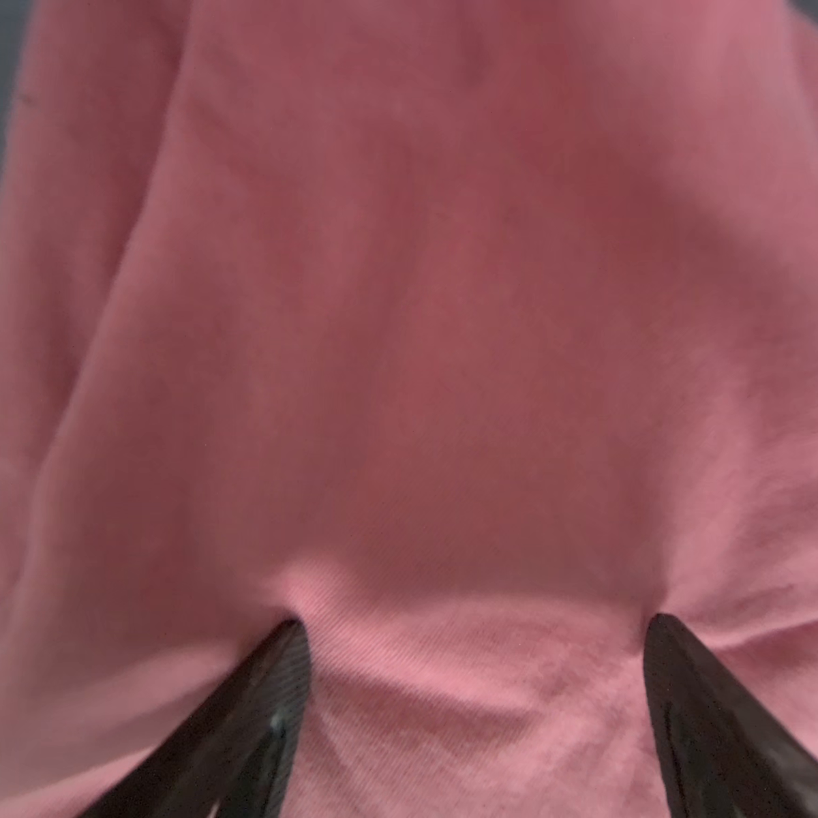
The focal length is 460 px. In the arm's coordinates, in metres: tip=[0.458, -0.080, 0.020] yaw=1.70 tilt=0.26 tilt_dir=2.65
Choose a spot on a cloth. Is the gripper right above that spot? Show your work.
Cloth: at (447, 410)
Going straight down, the gripper lands at: (473, 654)
Gap right in the picture ~ -0.004 m
Gap up in the picture ~ 0.048 m
Picture right, in the arm's axes = (cos(yaw), sin(yaw)) = (cos(1.70), sin(1.70)) = (-0.129, 0.992)
Picture up, in the arm's axes = (-sin(yaw), cos(yaw)) = (-0.992, -0.129)
Move = gap right * picture right + gap up * picture up = -0.004 * (-0.129, 0.992) + 0.048 * (-0.992, -0.129) = (-0.047, -0.010) m
Target = tip + move = (0.458, -0.080) + (-0.047, -0.010) = (0.411, -0.090) m
Length of the move = sqrt((-0.047)**2 + (-0.010)**2) = 0.048 m
Lined up (within 0.02 m)? 0.048 >= 0.02, so no
